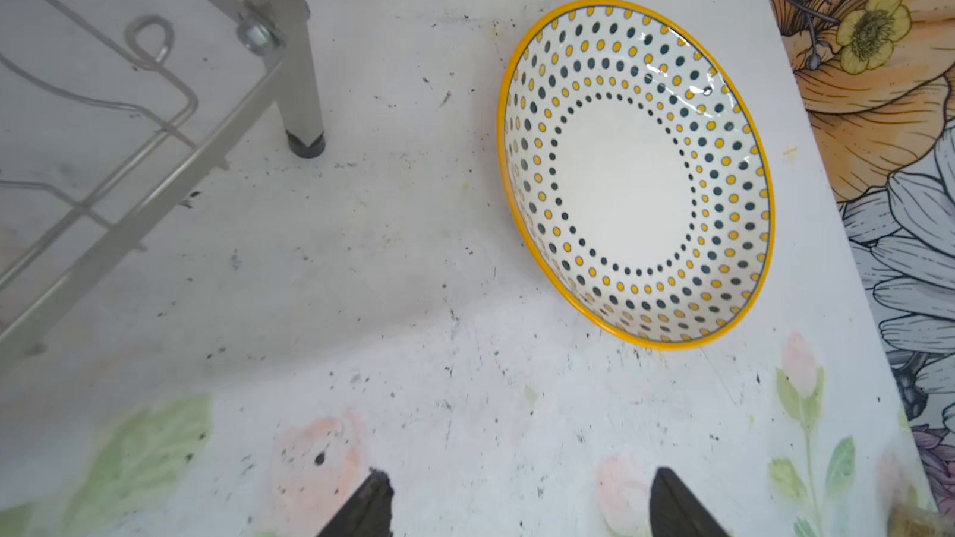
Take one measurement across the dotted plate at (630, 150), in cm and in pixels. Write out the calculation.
Actual size ≈ 20.0 cm
Edges: (558, 9), (711, 338)
Apparent size = √((711 − 558)² + (338 − 9)²) = 363 px
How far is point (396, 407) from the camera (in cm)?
19.2
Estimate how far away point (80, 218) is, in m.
0.16
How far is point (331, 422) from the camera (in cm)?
18.0
